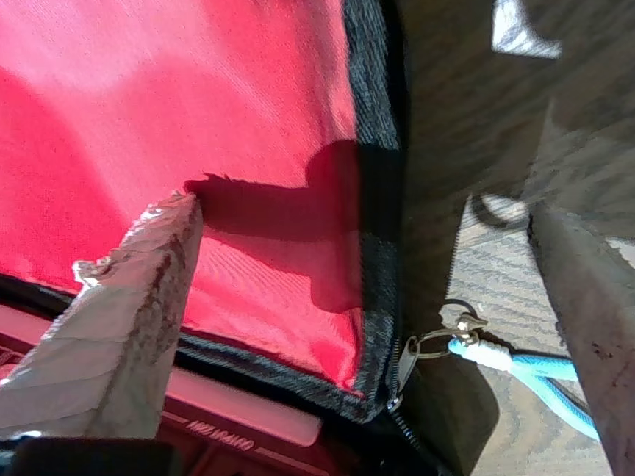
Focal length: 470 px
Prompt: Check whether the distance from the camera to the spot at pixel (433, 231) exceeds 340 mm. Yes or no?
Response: No

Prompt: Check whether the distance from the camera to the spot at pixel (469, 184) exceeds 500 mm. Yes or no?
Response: No

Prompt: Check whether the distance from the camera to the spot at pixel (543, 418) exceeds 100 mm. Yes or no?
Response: Yes

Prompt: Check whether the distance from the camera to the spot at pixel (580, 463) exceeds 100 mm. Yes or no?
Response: Yes

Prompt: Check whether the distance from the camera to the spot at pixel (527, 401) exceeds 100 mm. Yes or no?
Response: Yes

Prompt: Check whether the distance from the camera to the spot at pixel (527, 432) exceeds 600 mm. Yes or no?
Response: No

